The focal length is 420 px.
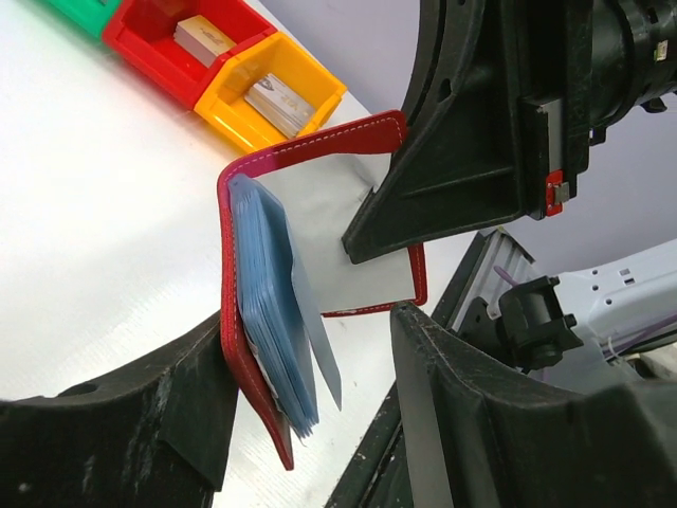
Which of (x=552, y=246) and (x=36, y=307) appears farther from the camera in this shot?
(x=552, y=246)

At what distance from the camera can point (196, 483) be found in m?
0.090

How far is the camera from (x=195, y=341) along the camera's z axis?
0.336ft

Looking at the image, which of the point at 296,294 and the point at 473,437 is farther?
the point at 296,294

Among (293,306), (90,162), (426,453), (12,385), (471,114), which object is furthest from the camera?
(90,162)

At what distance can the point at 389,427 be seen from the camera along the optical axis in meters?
0.427

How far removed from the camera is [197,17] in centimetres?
56.2

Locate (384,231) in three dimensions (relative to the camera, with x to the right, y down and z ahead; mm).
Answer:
(19, -13, 187)

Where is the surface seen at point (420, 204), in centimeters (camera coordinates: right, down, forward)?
(3.5, -2.4, 18.6)

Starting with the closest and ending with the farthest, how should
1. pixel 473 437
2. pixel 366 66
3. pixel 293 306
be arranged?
pixel 473 437
pixel 293 306
pixel 366 66

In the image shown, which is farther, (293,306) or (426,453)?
(293,306)

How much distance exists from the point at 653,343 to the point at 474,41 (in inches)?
30.23

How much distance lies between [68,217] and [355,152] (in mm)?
307

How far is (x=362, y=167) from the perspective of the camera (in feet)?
0.578

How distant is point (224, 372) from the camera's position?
0.112 metres

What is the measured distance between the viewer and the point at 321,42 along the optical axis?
0.748 metres

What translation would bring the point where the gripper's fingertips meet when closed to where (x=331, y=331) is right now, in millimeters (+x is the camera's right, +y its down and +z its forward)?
(-4, 60, 300)

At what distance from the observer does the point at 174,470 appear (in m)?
0.078

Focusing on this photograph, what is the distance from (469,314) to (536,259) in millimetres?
266

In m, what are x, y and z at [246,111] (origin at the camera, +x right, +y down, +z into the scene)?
(-0.127, -0.198, 0.554)

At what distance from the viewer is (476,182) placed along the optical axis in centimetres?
18.5

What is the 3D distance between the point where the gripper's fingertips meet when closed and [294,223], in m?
0.047

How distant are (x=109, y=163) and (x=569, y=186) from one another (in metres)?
0.408

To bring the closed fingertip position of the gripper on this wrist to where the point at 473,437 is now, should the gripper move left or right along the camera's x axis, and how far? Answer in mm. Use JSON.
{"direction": "right", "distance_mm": 26}

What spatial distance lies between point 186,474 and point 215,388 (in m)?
0.022

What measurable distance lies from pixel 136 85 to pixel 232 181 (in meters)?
0.416

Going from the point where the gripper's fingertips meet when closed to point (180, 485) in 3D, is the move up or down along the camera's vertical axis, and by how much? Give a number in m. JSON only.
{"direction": "down", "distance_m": 0.026}
